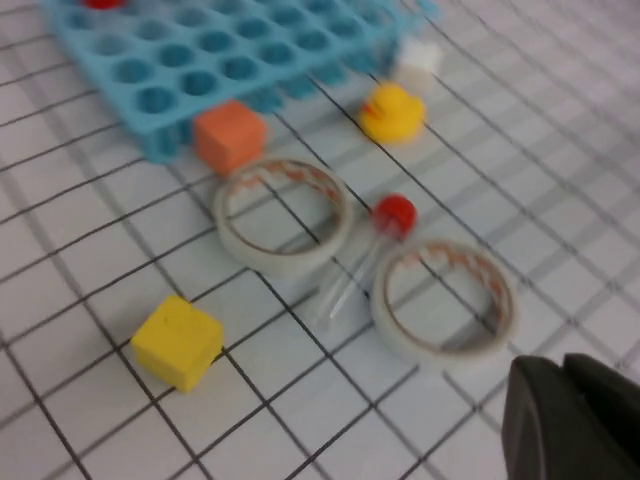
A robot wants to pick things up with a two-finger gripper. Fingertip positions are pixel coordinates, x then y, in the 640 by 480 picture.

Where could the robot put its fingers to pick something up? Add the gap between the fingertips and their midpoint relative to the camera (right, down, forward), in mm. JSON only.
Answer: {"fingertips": [[351, 112], [429, 136]], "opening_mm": 65, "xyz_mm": [54, -97, 485]}

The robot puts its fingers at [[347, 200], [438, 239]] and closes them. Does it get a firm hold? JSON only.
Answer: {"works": false, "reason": "blocked"}

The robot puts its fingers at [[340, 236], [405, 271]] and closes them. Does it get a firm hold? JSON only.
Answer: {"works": false, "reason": "misses"}

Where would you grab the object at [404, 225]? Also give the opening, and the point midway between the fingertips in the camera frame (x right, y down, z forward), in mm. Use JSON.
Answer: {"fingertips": [[384, 187], [404, 258]], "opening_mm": 64, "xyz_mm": [52, -18, 434]}

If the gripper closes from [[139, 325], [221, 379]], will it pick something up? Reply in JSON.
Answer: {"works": true}

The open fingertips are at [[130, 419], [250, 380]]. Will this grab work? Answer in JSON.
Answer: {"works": false, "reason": "slips"}

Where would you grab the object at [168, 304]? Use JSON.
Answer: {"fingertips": [[124, 406], [226, 303]]}

